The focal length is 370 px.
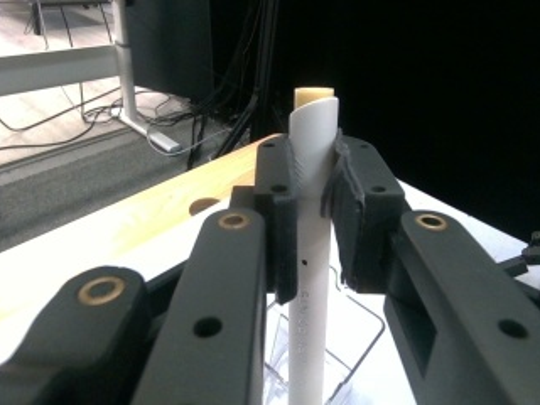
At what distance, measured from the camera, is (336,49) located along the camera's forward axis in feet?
4.017

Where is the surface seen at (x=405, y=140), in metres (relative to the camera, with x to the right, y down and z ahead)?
(0.441, -0.200, 1.168)

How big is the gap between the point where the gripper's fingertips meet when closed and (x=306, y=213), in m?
0.008

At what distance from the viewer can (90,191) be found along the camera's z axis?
4.691ft

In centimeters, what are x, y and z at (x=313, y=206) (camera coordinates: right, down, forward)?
(1.3, 0.1, 10.8)

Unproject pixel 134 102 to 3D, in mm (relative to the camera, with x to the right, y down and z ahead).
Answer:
(-657, -488, 1806)

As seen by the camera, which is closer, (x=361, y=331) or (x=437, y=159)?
(x=361, y=331)

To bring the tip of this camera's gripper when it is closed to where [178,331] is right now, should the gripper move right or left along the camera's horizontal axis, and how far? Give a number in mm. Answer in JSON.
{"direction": "left", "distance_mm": 23}

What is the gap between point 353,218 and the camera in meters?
0.089

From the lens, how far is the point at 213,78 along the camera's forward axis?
174.1cm

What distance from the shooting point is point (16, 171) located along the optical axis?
1.467 m

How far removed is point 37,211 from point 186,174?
1031mm

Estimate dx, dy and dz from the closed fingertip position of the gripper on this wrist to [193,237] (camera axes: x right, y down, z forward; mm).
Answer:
(-94, 43, 302)

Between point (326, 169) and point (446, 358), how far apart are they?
5.9 cm

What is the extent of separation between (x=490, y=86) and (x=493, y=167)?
0.226m

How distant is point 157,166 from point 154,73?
523mm

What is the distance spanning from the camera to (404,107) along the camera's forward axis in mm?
1134

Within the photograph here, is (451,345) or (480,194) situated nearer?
(451,345)

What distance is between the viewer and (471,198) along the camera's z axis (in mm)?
1084

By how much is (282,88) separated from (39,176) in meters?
1.014

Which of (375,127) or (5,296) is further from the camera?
(375,127)

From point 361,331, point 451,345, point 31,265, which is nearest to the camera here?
point 451,345

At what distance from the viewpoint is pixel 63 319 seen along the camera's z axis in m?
0.059

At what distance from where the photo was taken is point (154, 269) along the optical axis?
36.8 cm

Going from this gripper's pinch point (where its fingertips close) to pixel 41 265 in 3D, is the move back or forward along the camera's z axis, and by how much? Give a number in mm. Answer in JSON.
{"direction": "forward", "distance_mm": 272}

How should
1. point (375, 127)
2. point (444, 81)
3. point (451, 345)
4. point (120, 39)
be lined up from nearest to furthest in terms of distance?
1. point (451, 345)
2. point (444, 81)
3. point (375, 127)
4. point (120, 39)

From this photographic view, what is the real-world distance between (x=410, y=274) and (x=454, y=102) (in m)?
1.118
